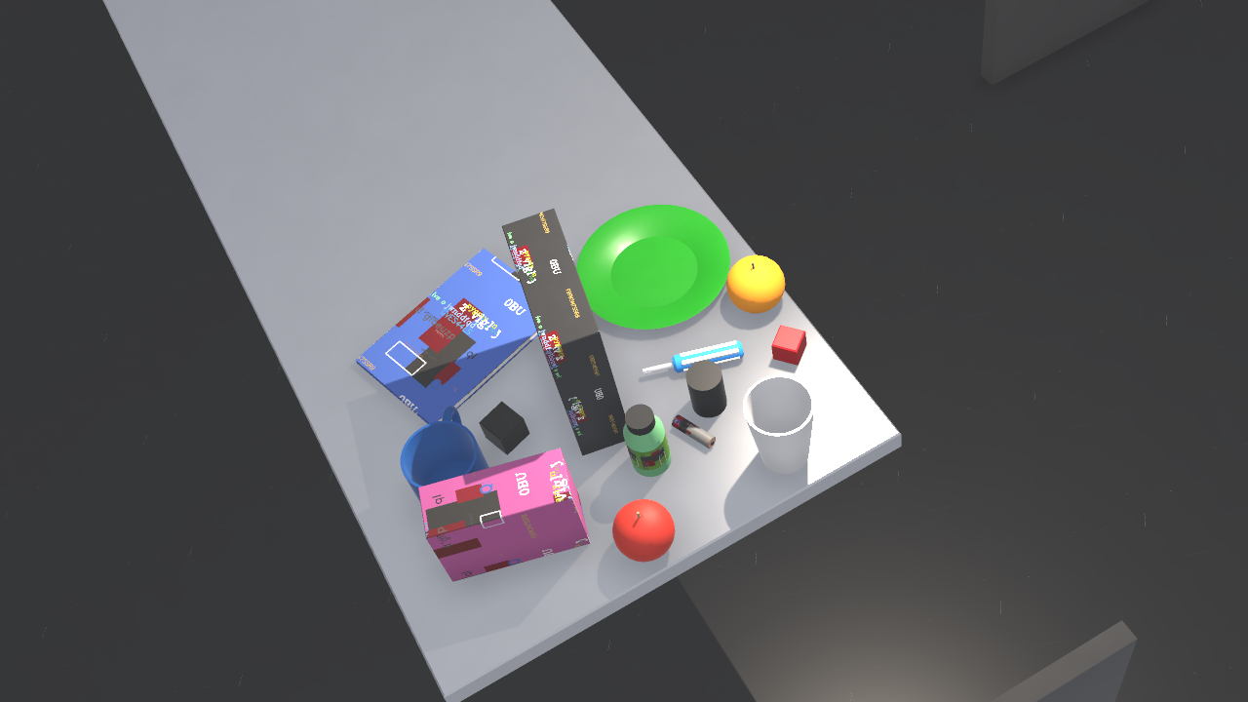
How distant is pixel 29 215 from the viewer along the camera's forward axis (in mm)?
3163

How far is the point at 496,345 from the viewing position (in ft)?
5.35

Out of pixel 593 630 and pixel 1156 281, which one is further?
pixel 1156 281

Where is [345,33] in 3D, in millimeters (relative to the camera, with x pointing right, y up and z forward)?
(-390, 445, 1985)

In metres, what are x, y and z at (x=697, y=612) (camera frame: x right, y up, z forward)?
(0.124, -0.441, 2.381)

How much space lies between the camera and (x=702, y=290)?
5.333ft

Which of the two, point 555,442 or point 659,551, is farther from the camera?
point 555,442

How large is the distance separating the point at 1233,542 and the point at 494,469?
1.43 m

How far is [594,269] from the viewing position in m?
1.67

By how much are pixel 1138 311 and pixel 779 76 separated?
91.8 cm

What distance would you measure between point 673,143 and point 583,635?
3.607ft

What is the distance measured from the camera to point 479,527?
1.40 meters

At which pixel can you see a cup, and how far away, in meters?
[778, 415], 1.489 meters

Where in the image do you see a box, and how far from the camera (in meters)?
[566,330], 1.380 meters

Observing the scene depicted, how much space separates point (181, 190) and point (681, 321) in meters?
1.88

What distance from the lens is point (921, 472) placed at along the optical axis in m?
2.46

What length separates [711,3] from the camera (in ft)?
10.47

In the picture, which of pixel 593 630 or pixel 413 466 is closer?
pixel 413 466

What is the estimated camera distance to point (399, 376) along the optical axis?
1628 millimetres
